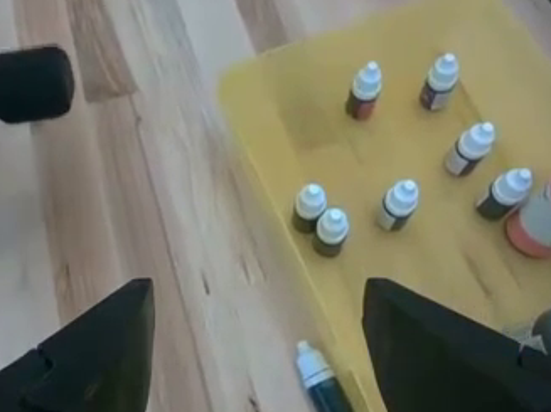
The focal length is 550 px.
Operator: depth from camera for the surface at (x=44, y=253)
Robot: 342 millimetres.
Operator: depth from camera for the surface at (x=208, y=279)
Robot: 340 millimetres.
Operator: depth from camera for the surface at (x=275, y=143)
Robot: 381 millimetres.
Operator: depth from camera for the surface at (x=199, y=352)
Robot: 322 millimetres.
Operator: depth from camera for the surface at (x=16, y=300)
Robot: 329 millimetres.
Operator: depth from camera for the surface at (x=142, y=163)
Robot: 371 millimetres.
